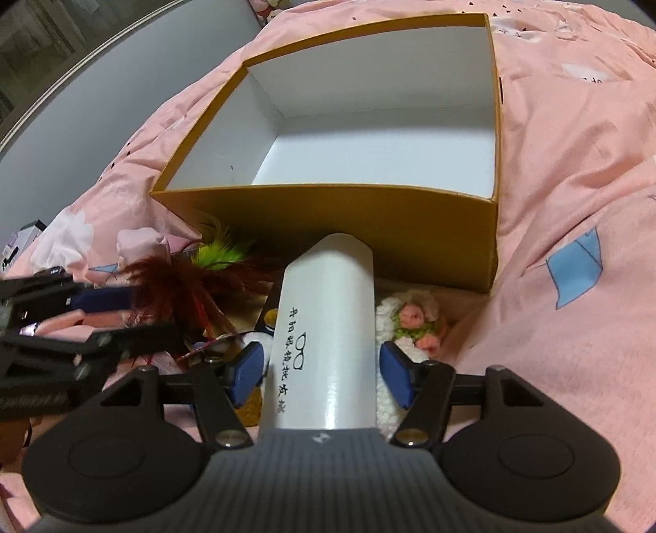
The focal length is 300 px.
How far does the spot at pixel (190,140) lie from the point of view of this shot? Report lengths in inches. 11.1 inches.
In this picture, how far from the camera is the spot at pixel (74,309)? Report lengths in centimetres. 14.9 centimetres.
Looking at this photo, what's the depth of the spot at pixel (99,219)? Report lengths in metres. 0.311 metres.
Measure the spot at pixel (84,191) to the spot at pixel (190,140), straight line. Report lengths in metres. 1.250 metres.
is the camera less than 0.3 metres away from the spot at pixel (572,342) Yep.
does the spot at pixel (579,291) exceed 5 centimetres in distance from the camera Yep.
